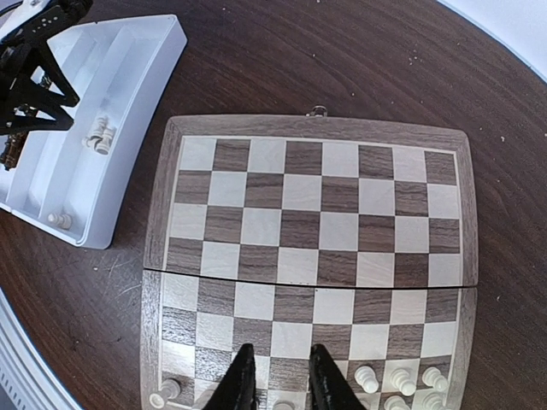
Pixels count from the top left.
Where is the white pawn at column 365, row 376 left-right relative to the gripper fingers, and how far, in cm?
6.4 centimetres right
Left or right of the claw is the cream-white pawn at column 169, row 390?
left
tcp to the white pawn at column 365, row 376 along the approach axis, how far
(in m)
0.055 metres
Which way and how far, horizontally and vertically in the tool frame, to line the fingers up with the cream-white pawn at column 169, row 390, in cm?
9.0 centimetres left and 13.1 centimetres down
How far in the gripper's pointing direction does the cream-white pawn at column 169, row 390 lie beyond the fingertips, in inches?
2.0 inches
